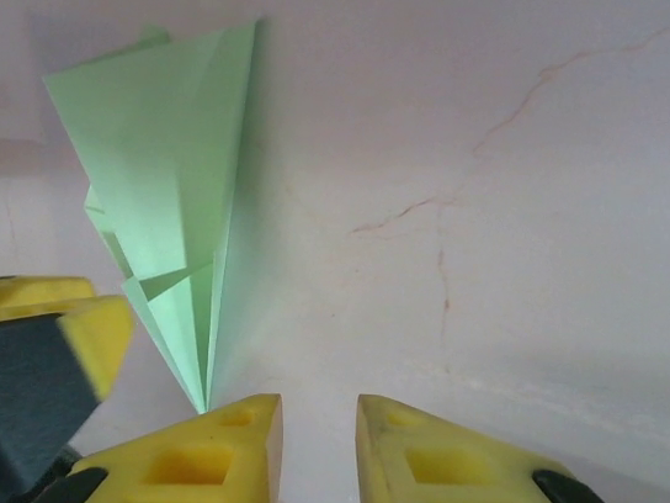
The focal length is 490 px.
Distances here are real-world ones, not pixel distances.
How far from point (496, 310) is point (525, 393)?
27 millimetres

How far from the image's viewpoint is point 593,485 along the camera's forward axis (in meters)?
0.143

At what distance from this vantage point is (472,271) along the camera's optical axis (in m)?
0.157

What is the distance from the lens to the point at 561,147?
0.134 metres

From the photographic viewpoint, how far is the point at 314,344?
0.208m

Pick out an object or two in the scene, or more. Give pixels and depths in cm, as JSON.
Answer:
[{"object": "plane", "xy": [174, 195], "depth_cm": 21.6}]

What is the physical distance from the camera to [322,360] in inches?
8.15

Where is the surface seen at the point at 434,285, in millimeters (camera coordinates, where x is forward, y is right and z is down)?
(167, 34, 12)

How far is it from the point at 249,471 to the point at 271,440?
0.013 metres

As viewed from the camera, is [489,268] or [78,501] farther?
[489,268]

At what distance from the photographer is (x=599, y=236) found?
0.132m

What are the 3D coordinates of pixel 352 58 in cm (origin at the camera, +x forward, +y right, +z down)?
(17.3, 0.6, -6.9)

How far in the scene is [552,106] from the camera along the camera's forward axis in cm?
13.4

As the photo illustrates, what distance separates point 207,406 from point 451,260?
17.2 centimetres

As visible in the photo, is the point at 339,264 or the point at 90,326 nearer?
the point at 90,326

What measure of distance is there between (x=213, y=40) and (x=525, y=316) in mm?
164

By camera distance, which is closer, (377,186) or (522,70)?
(522,70)

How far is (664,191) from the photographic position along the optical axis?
121 millimetres
